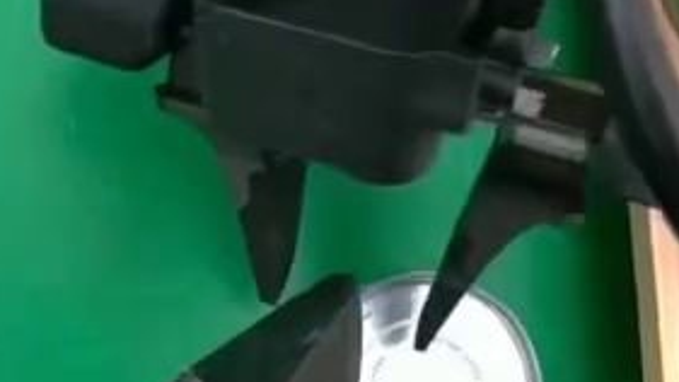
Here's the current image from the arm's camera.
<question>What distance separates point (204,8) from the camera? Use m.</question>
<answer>0.16 m</answer>
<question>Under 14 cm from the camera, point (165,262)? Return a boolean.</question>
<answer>False</answer>
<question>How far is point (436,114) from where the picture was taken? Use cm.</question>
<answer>15 cm</answer>
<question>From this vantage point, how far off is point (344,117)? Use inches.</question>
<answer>6 in</answer>
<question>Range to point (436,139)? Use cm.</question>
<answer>16 cm</answer>
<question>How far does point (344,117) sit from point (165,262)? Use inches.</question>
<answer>5 in</answer>
